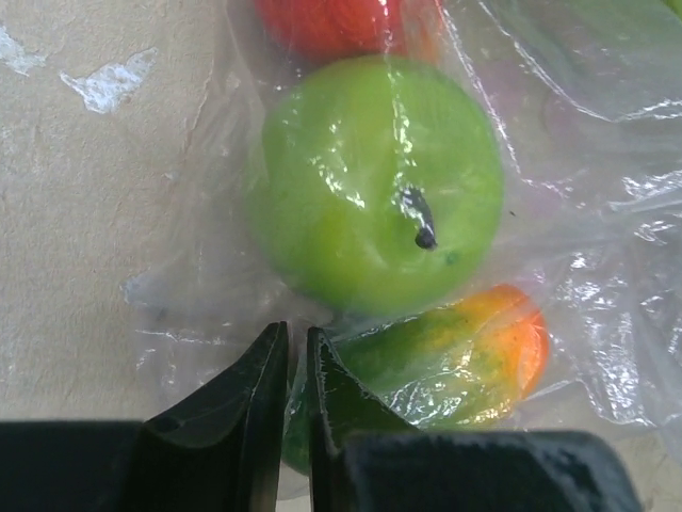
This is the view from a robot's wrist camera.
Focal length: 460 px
1. What depth does the camera see the glossy round green fruit at [374, 203] at? Report lengths in centimeters.
11.4 cm.
2. What's the depth to the spot at pixel [41, 351]? Report lengths in centimeters.
15.1 cm.
3. The spot at pixel [512, 60] or the spot at pixel [178, 324]: which one is nearer the camera?
The spot at pixel [178, 324].
4. Which has more distance from the camera: the spot at pixel [292, 168] or the spot at pixel [63, 230]?
The spot at pixel [63, 230].
5. camera to the spot at pixel [675, 201] distance pls
Report lengths in centimeters.
25.5 cm.
